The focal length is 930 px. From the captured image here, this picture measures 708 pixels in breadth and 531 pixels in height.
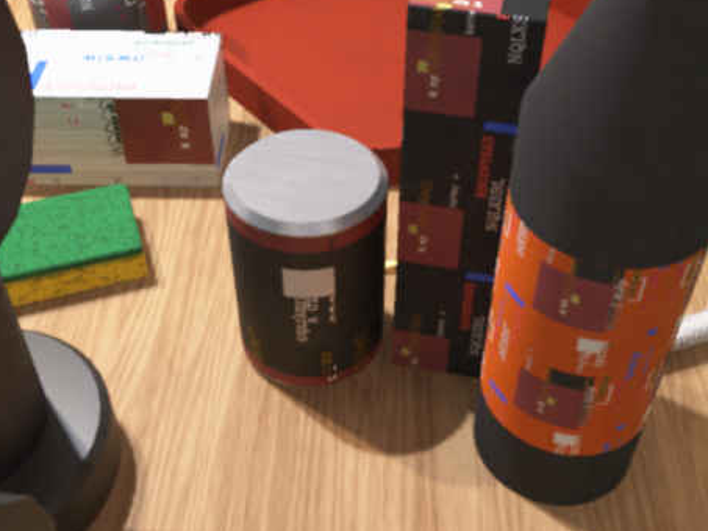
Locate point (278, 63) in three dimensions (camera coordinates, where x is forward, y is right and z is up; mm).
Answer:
(675, -55, 147)

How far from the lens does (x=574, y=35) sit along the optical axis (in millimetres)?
295

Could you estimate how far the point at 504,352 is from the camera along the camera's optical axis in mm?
376

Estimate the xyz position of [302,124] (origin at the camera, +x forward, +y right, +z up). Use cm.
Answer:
(58.2, -3.2, 8.9)

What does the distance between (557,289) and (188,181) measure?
30.7cm

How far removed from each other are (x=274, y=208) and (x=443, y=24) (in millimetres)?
110

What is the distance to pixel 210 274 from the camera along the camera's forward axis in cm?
52.4

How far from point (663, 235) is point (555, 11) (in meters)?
0.47

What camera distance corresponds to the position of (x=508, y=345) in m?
0.37

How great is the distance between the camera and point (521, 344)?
36.2 centimetres

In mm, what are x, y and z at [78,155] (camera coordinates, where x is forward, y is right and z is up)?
(562, -165, 66)

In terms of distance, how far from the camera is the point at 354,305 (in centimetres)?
43.0

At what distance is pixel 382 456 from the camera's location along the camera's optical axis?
437mm

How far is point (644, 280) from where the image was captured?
317 mm

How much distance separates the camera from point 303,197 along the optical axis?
402 mm
